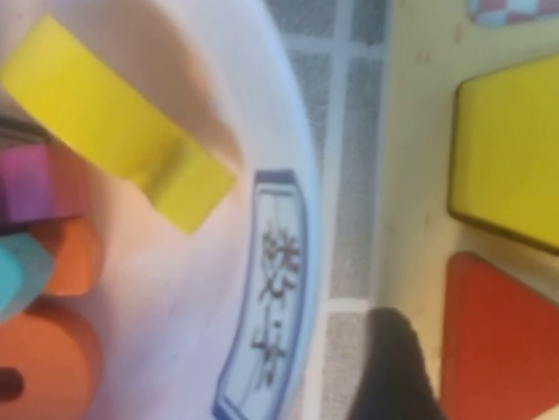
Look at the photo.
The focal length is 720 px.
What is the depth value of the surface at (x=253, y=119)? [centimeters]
11.1
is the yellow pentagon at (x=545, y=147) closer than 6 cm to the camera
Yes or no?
no
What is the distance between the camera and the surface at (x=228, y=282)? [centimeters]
12.9
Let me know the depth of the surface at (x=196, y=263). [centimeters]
13.3
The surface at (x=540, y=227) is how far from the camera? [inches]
5.1
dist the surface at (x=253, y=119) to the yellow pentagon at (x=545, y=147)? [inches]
2.1
